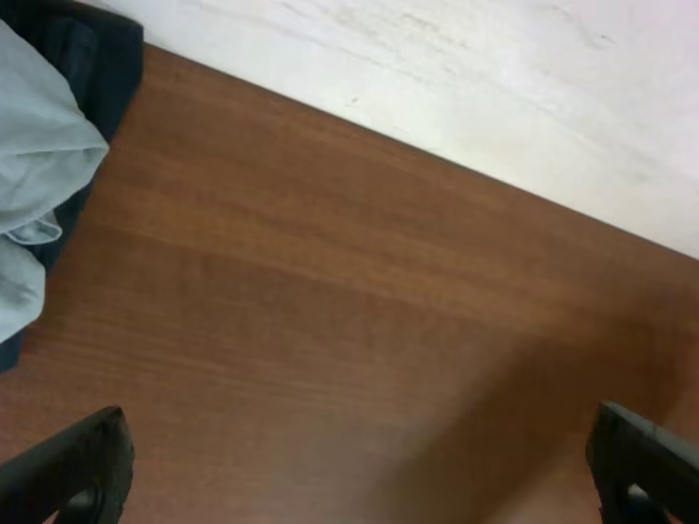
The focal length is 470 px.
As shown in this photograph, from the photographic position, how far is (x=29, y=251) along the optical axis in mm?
287

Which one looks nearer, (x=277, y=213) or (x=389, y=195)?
(x=277, y=213)

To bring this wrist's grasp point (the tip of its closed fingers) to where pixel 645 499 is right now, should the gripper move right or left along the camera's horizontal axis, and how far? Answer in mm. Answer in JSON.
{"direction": "right", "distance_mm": 50}

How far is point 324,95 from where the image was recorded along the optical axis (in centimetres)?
40.1

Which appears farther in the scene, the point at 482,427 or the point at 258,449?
the point at 482,427

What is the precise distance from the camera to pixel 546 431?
18.60 inches

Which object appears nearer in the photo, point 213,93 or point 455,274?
point 213,93

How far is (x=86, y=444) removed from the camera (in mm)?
82

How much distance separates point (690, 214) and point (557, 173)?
0.534 ft

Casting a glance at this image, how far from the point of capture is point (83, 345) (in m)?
0.334

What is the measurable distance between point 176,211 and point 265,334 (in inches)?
4.63

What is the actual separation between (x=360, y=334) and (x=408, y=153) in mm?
179

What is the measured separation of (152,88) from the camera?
375mm

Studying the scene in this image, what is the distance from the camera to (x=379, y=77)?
1.193 feet

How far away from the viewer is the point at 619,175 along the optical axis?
431 millimetres

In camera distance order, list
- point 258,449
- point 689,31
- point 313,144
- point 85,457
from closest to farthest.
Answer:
point 85,457
point 689,31
point 258,449
point 313,144

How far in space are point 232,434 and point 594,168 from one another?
1.279 feet

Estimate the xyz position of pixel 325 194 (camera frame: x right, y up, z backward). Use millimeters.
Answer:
(-21, 59, -417)

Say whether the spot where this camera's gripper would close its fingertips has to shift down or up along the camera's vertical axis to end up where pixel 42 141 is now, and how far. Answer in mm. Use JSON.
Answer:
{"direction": "up", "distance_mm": 104}

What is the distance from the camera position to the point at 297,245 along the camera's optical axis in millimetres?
401

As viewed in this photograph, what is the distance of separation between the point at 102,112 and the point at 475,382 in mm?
384

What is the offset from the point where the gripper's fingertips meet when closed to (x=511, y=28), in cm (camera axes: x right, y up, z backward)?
(9.8, 17.8, -19.2)

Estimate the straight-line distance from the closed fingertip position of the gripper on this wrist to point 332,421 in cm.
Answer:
31.3

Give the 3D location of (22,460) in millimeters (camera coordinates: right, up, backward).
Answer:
(-49, -30, -71)

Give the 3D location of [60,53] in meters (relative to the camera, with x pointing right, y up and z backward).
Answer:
(-0.182, 0.132, -0.301)

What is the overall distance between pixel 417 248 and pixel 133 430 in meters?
0.276

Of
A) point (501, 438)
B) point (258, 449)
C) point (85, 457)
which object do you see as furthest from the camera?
point (501, 438)
